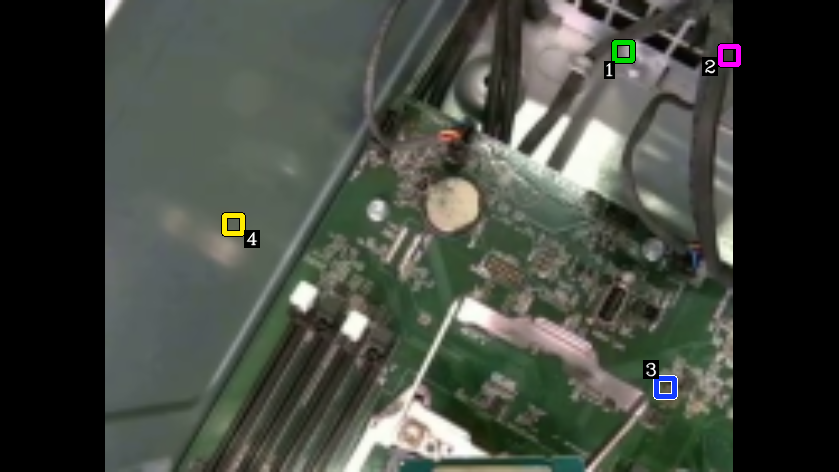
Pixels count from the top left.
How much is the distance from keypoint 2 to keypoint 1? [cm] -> 9 cm
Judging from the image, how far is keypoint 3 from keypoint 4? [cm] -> 15 cm
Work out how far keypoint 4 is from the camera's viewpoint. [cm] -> 18 cm
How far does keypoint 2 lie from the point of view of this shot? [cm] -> 16 cm
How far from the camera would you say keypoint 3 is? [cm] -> 21 cm
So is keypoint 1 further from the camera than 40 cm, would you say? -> no
